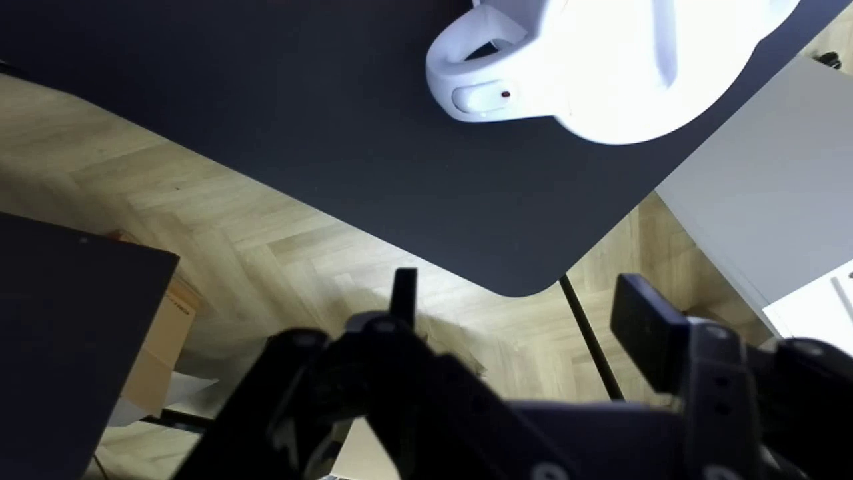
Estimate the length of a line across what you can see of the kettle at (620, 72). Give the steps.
Physical size: about 17.8 cm
Endpoints: (425, 72), (740, 72)
Size in the image = 740 - 425 = 315 px
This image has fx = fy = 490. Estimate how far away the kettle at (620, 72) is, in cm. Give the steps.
Distance from the camera = focal length * physical size / size in the image = 490 * 17.8 / 315 = 27.7 cm
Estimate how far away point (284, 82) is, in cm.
43.0
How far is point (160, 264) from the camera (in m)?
0.670
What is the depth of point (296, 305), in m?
1.612
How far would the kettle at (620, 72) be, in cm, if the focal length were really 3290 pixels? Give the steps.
Distance from the camera = focal length * physical size / size in the image = 3290 * 17.8 / 315 = 185.9 cm
